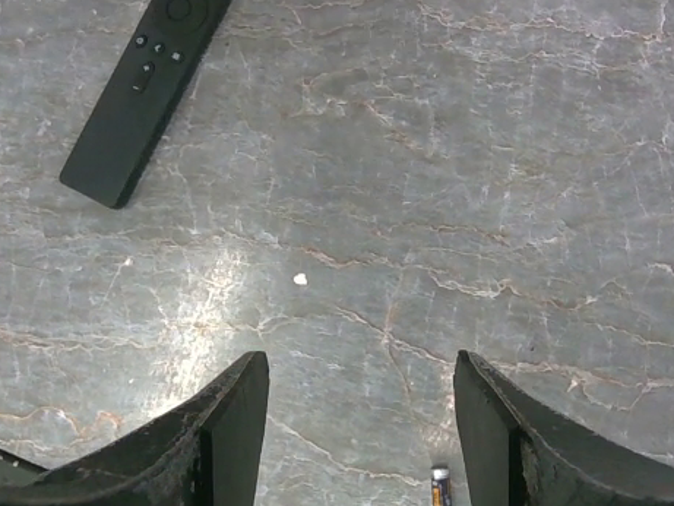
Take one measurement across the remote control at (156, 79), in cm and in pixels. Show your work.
Actual span ≈ 3.8 cm
Opposite edges: (121, 61), (182, 93)
Apparent span = √((182 − 121)² + (93 − 61)²) = 69 px
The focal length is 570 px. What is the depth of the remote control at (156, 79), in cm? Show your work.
Distance = focal length × actual span ÷ apparent span = 570 × 3.8 ÷ 69 = 31.4 cm
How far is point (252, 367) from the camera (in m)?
0.134
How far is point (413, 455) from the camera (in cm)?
30.7
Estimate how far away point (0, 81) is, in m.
0.331
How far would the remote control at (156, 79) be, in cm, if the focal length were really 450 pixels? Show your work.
Distance = focal length × actual span ÷ apparent span = 450 × 3.8 ÷ 69 = 24.8 cm
